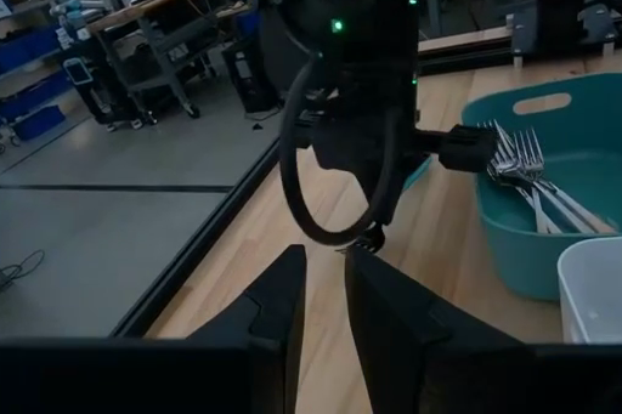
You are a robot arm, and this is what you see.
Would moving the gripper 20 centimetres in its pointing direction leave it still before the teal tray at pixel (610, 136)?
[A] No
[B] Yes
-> [B] Yes
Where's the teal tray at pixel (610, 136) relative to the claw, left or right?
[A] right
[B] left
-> [A] right
